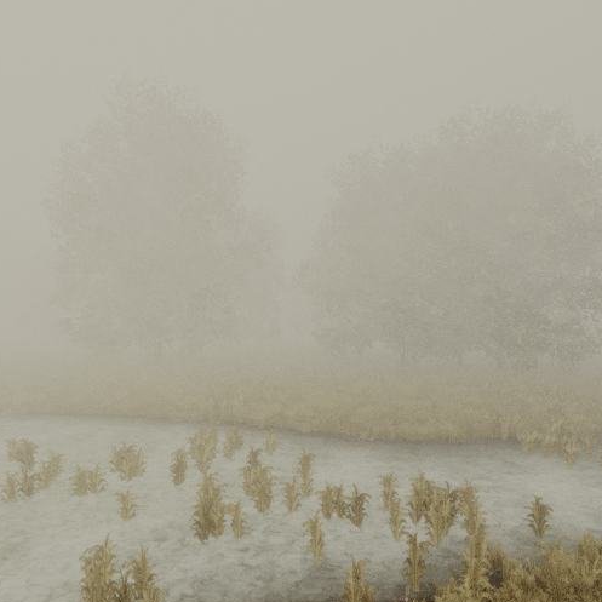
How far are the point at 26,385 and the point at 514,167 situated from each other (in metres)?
29.8

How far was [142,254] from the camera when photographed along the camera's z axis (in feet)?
78.3

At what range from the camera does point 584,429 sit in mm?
12487

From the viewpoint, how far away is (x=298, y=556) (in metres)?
6.14

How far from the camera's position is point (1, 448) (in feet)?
36.3

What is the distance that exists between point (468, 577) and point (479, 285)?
21449 millimetres

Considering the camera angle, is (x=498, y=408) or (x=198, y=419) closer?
(x=198, y=419)

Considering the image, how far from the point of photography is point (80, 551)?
248 inches

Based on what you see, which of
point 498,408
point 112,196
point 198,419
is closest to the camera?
point 198,419

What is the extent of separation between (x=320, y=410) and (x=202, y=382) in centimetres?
774

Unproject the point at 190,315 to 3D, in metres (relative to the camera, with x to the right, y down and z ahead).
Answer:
(-8.11, 1.16, 28.48)

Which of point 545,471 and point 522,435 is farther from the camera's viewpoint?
point 522,435

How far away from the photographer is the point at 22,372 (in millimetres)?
20607

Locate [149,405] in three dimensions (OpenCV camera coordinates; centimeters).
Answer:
(-601, 417, 1511)

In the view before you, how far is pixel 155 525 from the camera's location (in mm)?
7182

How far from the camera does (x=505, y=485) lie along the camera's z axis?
9.08 metres

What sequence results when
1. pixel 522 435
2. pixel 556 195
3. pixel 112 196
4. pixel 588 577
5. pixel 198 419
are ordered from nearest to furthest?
pixel 588 577
pixel 522 435
pixel 198 419
pixel 556 195
pixel 112 196

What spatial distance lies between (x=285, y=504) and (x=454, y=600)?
4315 millimetres

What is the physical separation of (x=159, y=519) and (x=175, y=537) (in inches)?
33.0

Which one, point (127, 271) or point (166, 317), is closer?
point (127, 271)

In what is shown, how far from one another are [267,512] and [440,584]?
348 cm

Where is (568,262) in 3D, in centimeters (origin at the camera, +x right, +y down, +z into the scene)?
(1725, -242, 2521)

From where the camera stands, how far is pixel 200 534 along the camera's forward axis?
252 inches
